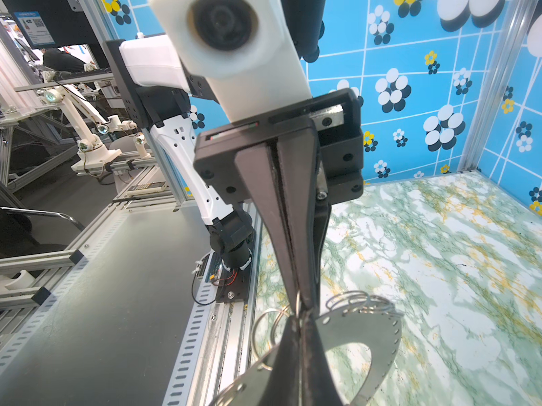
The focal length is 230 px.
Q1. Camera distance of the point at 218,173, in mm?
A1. That's 142 millimeters.

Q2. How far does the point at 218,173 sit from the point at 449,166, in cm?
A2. 91.5 centimeters

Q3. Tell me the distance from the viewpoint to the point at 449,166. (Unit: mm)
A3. It's roughly 756 millimeters from the lens.

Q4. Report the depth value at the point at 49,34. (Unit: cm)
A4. That's 64.3 centimeters.

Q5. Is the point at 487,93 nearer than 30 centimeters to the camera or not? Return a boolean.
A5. False

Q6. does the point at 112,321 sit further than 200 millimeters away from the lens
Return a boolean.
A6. True

